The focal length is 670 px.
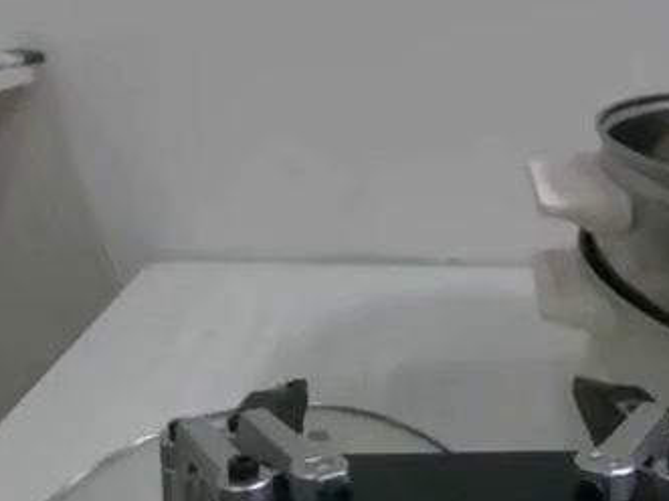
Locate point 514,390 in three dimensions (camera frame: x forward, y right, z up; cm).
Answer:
(49.8, 13.8, -10.7)

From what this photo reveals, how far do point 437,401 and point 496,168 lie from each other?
27.3 cm

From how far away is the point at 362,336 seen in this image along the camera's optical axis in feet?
1.908

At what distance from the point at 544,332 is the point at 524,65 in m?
0.254

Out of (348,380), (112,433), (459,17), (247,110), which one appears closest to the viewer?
(112,433)

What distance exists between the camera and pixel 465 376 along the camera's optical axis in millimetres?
519

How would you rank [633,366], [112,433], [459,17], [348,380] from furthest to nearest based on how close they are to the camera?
[459,17] → [348,380] → [112,433] → [633,366]

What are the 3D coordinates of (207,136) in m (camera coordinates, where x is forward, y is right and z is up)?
(0.693, -0.128, 0.116)

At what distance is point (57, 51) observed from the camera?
0.680 metres

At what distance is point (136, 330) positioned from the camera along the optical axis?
61.4 centimetres

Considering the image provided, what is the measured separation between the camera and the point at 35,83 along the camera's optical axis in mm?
696

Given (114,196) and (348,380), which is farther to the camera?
(114,196)

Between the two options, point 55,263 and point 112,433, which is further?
point 55,263

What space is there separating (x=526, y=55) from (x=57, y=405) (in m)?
0.499

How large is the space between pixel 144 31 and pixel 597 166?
1.577ft

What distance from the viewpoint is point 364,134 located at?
66.8 centimetres

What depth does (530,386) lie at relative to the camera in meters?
0.502

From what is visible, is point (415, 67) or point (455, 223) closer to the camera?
point (415, 67)

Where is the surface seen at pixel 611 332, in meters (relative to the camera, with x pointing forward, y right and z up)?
(0.337, 0.146, -0.043)

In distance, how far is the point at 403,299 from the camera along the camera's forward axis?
0.640 meters

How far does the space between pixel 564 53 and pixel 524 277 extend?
0.739 ft

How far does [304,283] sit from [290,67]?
8.43 inches

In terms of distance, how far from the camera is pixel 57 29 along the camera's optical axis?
0.671 meters
